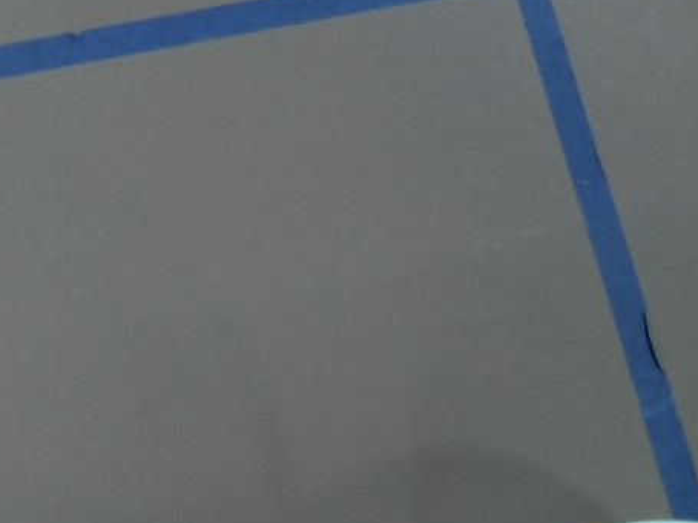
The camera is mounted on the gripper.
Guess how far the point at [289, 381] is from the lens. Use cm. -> 19.5
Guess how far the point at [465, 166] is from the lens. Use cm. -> 20.9
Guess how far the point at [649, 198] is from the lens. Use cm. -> 20.8
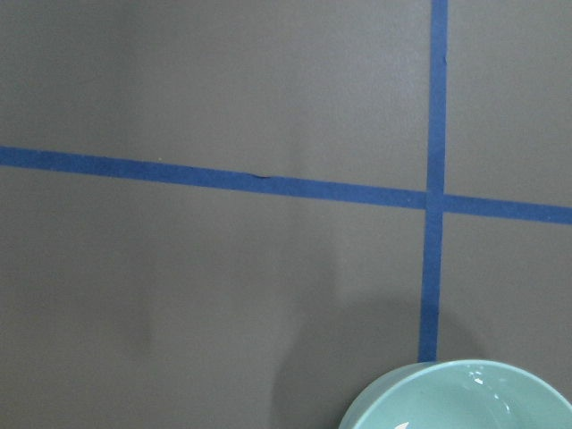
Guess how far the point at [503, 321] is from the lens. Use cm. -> 22.1
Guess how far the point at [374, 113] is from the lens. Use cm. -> 22.9
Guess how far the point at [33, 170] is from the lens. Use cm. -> 21.1
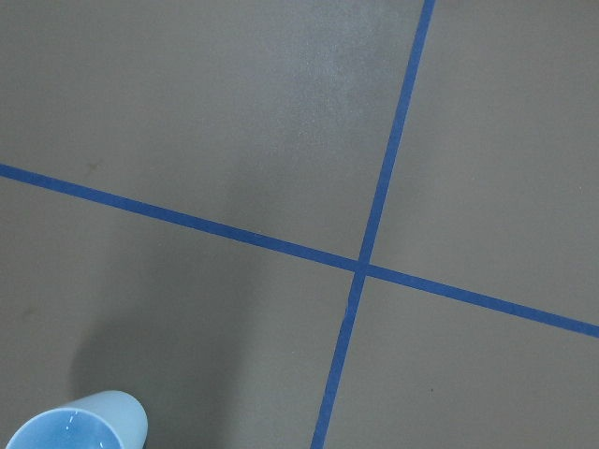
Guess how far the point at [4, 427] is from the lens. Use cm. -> 33.9
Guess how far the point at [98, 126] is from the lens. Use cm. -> 37.1
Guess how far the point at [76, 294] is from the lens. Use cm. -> 35.4
